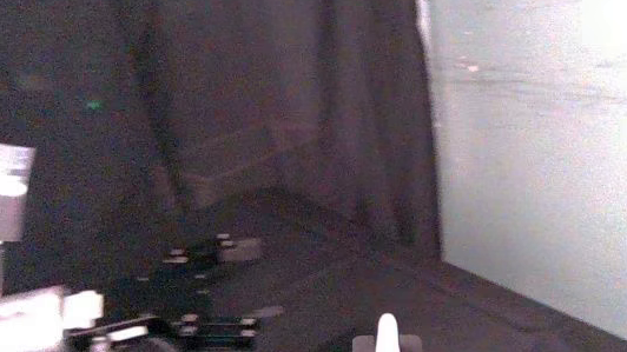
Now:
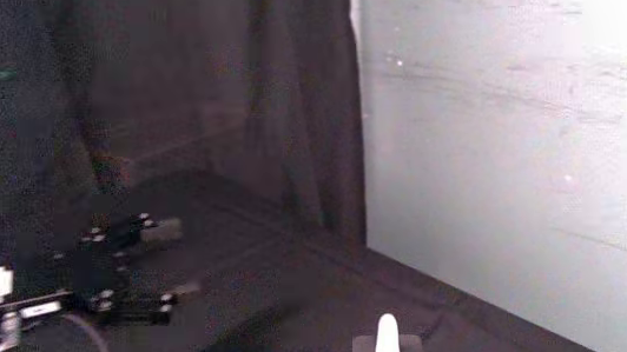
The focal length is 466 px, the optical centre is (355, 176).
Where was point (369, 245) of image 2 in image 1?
[447, 260]
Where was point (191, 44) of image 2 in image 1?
[262, 62]
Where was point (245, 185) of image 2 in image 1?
[318, 200]
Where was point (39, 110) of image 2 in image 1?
[124, 134]
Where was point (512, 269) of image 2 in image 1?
[607, 284]
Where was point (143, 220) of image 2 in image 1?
[221, 241]
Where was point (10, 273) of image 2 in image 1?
[100, 296]
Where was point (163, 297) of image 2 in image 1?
[244, 321]
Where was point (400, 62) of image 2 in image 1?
[474, 68]
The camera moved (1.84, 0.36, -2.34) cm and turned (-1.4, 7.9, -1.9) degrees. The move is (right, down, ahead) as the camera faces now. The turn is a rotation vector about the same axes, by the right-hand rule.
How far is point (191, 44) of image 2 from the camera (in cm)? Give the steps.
Same point in image 1: (262, 62)
Lens distortion: small
With the camera's turn undone = (262, 62) rotated by (1.4, -7.9, 1.9) degrees = (196, 41)
Shift in x = 196 - 191 = 5 px, too small to triangulate
Estimated depth ≈ 80.1 cm
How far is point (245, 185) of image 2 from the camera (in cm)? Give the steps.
Same point in image 1: (318, 200)
Lens distortion: small
With the camera's turn undone = (318, 200) rotated by (1.4, -7.9, 1.9) degrees = (252, 187)
Shift in x = 252 - 245 = 7 px, too small to triangulate
Estimated depth ≈ 94.3 cm
